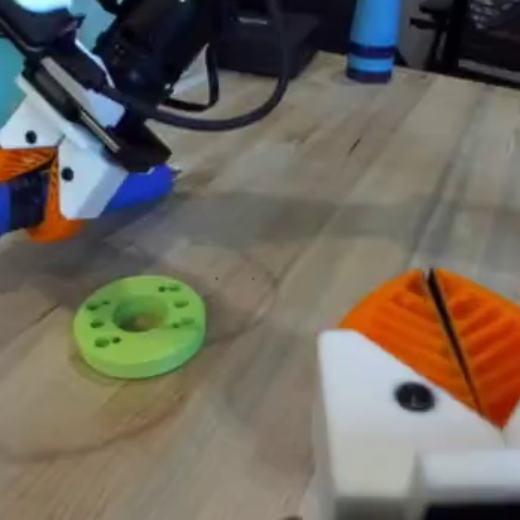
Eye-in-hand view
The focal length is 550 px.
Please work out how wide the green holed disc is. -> 8.9 centimeters
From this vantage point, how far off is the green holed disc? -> 40.6 centimeters
